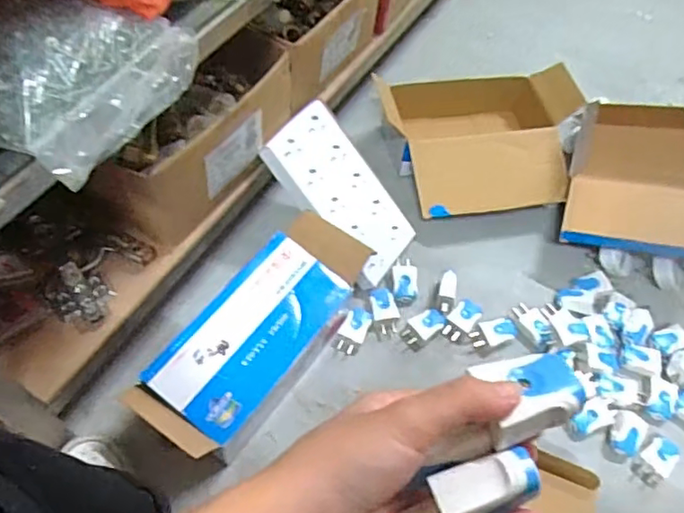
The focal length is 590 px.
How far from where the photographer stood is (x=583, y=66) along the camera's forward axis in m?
0.983

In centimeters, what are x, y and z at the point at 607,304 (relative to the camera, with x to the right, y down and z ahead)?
(32.7, 5.9, 72.2)

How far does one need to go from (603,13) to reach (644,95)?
0.612 feet

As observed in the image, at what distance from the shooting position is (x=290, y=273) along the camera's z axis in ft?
2.105

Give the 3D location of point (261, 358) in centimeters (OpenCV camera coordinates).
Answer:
(-8.2, 10.4, 59.8)

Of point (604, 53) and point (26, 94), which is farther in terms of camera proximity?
point (604, 53)

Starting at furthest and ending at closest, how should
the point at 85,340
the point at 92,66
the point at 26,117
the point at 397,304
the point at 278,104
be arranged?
the point at 397,304, the point at 278,104, the point at 85,340, the point at 92,66, the point at 26,117

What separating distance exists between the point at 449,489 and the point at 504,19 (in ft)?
3.136

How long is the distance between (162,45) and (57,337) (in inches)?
11.65

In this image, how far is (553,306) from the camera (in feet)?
2.365

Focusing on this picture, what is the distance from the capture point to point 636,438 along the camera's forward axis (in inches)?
24.92

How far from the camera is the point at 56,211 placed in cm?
57.1

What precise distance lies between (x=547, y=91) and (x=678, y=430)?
0.469 meters

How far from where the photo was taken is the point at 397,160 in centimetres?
82.2

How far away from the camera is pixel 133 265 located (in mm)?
594

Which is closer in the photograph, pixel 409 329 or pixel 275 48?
pixel 275 48

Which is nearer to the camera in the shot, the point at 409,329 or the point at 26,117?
the point at 26,117

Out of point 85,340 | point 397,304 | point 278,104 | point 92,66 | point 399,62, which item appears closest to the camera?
point 92,66

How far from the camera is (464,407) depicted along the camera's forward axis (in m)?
0.216

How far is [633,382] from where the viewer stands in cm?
67.7

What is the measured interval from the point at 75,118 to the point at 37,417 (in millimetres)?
293

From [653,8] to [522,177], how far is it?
52.7cm

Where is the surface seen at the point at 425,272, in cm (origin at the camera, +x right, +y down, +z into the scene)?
(10.6, 2.0, 74.0)
